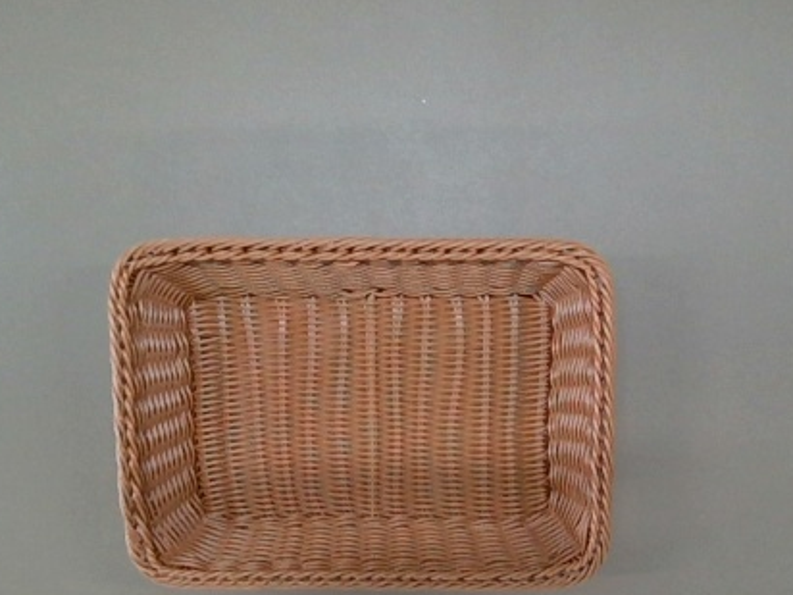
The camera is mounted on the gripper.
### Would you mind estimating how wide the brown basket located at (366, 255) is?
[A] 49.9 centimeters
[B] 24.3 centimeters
B

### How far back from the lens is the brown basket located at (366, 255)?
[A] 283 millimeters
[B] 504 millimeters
B

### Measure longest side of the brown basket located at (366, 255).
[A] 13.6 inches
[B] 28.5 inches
A

